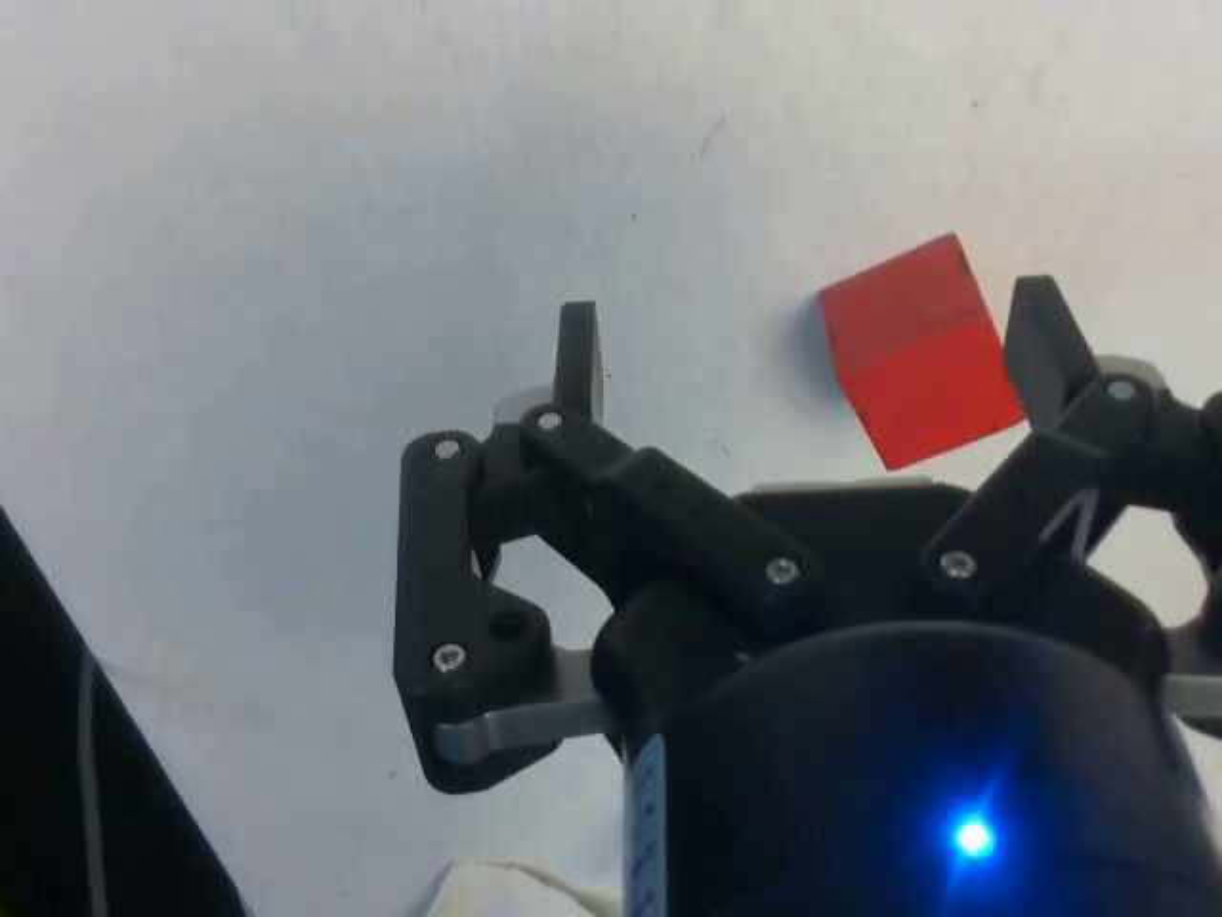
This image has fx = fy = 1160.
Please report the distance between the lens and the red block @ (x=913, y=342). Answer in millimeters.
362 millimeters
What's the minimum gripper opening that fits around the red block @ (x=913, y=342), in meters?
0.048 meters
